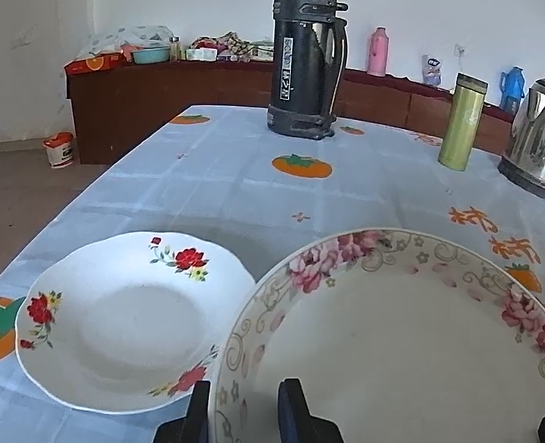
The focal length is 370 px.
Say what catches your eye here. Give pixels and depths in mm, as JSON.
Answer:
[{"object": "red-flower plate", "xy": [133, 321], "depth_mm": 253}, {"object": "table", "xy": [216, 184], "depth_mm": 471}, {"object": "pink plate", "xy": [407, 363], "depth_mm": 144}]

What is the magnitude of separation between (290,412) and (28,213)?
2.534 m

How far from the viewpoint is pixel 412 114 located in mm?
2199

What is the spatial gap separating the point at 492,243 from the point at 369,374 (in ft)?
1.219

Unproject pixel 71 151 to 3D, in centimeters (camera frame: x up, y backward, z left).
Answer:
(67.1, -277.4, 168.2)

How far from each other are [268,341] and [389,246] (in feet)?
0.248

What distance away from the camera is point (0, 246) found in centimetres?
171.9

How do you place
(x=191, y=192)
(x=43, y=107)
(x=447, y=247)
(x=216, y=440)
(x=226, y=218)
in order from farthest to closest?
(x=43, y=107) → (x=191, y=192) → (x=226, y=218) → (x=447, y=247) → (x=216, y=440)

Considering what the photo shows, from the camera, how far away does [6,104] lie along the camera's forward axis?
2864 millimetres

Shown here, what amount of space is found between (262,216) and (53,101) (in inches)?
130.27

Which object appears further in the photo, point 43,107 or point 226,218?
point 43,107

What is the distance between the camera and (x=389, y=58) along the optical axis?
2389mm

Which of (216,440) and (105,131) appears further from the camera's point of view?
(105,131)

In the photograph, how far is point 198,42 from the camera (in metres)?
2.421

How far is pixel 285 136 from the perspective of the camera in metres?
0.682

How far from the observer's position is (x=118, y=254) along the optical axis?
0.965 ft

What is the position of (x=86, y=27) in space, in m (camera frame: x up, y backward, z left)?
(1.696, -2.455, 1.453)

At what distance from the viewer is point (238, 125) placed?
0.725 meters
